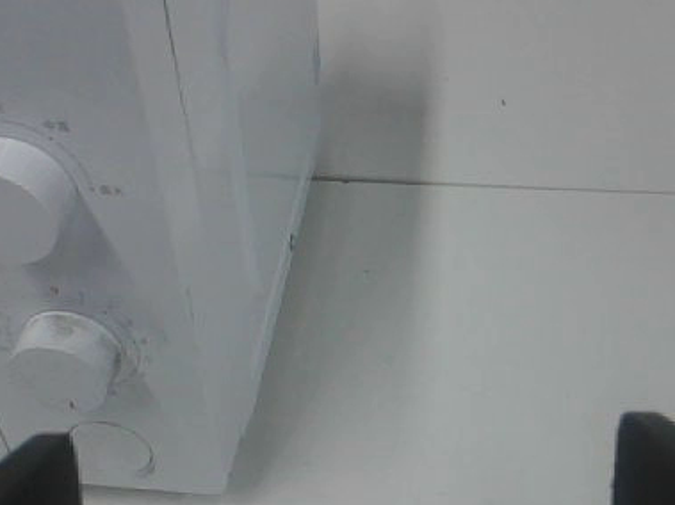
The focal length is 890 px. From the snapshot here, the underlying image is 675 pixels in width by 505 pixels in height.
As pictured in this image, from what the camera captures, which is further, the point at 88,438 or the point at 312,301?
the point at 312,301

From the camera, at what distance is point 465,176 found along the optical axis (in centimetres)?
57.8

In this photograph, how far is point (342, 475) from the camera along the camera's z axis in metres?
0.409

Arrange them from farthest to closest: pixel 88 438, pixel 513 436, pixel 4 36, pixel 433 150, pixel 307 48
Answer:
pixel 433 150 → pixel 307 48 → pixel 513 436 → pixel 88 438 → pixel 4 36

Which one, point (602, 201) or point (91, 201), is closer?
point (91, 201)

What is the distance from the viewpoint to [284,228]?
474 mm

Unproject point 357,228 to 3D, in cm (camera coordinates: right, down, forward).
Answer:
(1.2, -1.5, 53.7)

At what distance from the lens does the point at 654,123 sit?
0.624 meters

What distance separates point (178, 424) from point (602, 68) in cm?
46.7

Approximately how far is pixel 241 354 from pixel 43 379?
9.6 centimetres

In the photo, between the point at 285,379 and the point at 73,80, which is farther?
the point at 285,379

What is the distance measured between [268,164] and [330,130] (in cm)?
19.9

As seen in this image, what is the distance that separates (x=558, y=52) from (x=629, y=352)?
308 mm

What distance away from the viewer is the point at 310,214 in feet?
1.785

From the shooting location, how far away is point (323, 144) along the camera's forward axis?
600mm

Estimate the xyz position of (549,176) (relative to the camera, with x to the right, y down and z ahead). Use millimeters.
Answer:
(137, -49, 578)

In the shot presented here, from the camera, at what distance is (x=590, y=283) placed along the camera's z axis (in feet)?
1.662

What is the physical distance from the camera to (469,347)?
1.538 ft

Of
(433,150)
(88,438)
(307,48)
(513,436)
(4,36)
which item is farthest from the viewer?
(433,150)

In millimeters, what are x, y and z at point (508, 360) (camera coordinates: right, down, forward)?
(89, 56, 463)

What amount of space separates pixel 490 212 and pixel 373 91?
15.1 cm

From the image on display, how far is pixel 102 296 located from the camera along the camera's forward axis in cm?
30.5

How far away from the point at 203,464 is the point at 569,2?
1.812 feet
